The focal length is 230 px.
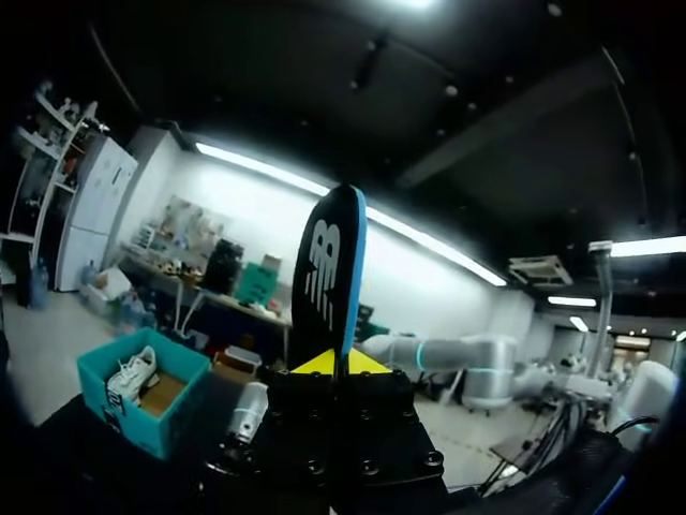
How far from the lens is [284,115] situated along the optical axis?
2575 millimetres

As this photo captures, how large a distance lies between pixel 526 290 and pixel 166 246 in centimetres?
677.8

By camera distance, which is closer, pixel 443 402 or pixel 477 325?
pixel 443 402

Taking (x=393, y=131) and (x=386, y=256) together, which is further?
(x=386, y=256)

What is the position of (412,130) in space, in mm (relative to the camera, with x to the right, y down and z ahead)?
(798, -1553, 2236)

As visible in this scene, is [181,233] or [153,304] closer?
[153,304]

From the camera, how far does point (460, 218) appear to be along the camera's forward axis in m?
3.660

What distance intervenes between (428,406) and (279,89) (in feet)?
16.232

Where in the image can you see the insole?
(331, 269)

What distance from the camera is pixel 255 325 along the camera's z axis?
2587 millimetres

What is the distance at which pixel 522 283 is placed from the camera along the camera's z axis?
11.863ft

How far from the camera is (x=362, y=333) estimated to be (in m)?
2.896

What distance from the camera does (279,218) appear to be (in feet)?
10.348

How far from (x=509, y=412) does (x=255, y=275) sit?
518.5 cm

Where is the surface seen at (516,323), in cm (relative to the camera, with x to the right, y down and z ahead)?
(368.4, 128.7, 369.0)

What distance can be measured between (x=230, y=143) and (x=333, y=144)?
150.4 cm

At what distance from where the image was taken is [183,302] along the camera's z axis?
8.506 feet

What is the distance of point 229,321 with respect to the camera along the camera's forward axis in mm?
2469
